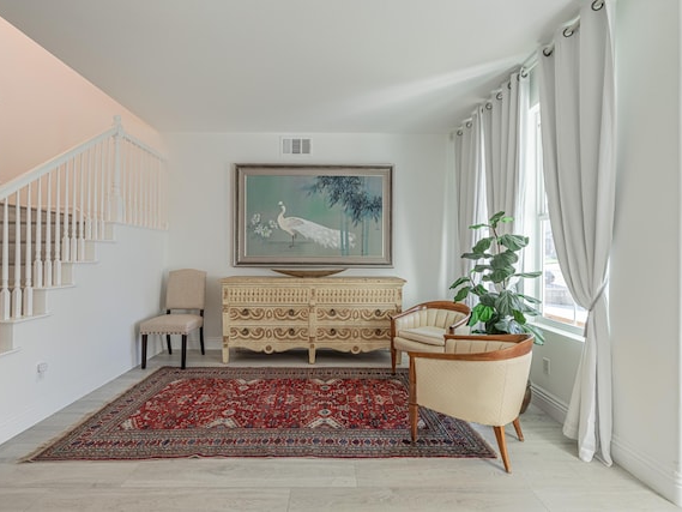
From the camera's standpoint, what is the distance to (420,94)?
12.0 feet

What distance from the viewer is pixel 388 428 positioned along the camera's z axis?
262 cm

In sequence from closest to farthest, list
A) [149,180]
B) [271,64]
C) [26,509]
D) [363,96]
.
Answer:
1. [26,509]
2. [271,64]
3. [363,96]
4. [149,180]

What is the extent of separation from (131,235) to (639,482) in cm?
452

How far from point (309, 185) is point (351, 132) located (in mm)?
870

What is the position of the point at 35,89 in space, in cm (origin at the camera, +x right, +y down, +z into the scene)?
(-367, -200, 436)

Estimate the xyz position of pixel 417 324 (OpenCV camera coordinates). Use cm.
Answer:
(82, 73, 400)

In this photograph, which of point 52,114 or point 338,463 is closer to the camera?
point 338,463

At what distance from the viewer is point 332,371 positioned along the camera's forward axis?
392 cm

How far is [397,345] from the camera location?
145 inches

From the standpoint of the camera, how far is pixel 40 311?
272 centimetres

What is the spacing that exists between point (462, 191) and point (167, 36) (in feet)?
10.9

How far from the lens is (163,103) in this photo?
3847mm

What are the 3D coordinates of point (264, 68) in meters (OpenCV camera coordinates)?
(-0.65, -1.59, 3.14)

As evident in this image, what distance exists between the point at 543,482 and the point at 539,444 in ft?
1.50

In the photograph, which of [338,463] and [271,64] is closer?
[338,463]

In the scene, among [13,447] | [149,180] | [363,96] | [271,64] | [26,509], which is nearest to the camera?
[26,509]

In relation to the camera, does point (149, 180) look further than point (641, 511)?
Yes

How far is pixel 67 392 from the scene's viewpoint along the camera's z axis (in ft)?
9.70

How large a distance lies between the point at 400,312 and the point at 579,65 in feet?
9.04

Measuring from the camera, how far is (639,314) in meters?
2.09

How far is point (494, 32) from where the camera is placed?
267 cm

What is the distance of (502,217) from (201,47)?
2667mm
